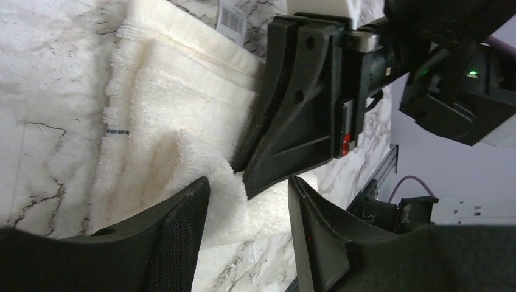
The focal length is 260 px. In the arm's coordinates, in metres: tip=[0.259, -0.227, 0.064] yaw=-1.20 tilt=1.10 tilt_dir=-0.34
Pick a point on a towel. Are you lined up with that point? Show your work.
Towel: at (183, 87)
Going straight down, the gripper lands at: (185, 169)
Offset right in the picture ≈ -0.013 m
Offset up in the picture ≈ 0.053 m
Picture right, in the arm's axes = (cos(yaw), sin(yaw)) = (cos(-1.20), sin(-1.20)) = (0.362, -0.932)
Picture up, in the arm's axes = (-sin(yaw), cos(yaw)) = (0.932, 0.362)
Move = offset right × picture right + offset up × picture up = -0.013 × (0.362, -0.932) + 0.053 × (0.932, 0.362) = (0.045, 0.031) m
Goal = tip + move = (0.259, -0.227) + (0.045, 0.031) = (0.304, -0.196) m
Distance to move = √(0.045² + 0.031²) = 0.055 m
Lined up (within 0.02 m)? 0.055 ≥ 0.02, so no
